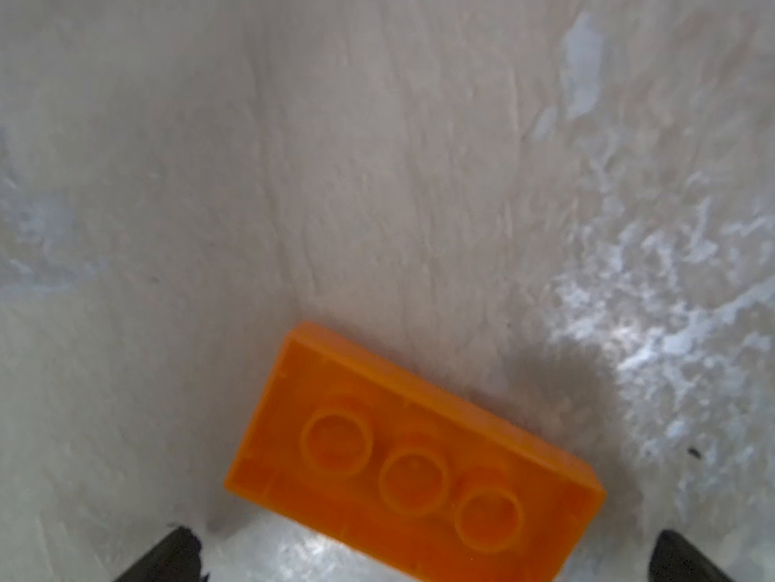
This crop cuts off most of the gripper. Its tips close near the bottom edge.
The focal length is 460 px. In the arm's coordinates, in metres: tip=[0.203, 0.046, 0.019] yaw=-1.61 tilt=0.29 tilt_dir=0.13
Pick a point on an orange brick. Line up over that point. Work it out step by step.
Orange brick: pixel (367, 454)
Going straight down, the gripper lands at: (420, 568)
Error right in the image ≈ -0.010 m
Error up in the image ≈ 0.027 m
Image right, in the arm's axes = (cos(yaw), sin(yaw)) = (cos(-1.61), sin(-1.61)) = (-0.039, -0.999)
Image up, in the arm's axes = (-sin(yaw), cos(yaw)) = (0.999, -0.039)
Move = error right · image right + error up · image up = -0.010 · (-0.039, -0.999) + 0.027 · (0.999, -0.039) = (0.027, 0.009) m
Target = tip + move = (0.203, 0.046) + (0.027, 0.009) = (0.230, 0.055) m
Distance to move = √(0.027² + 0.009²) = 0.028 m
Lined up to begin with (within 0.02 m)? 0.028 ≥ 0.02, so no
